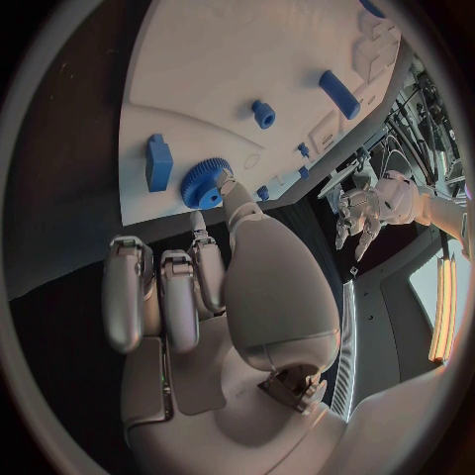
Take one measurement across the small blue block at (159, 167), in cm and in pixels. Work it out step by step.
True span ≈ 3.1 cm
Endpoints: (159, 134), (159, 191)
Apparent span = 191 - 134 = 57 px
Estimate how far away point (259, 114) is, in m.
0.072
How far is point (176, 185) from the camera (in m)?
0.121
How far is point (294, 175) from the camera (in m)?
0.292
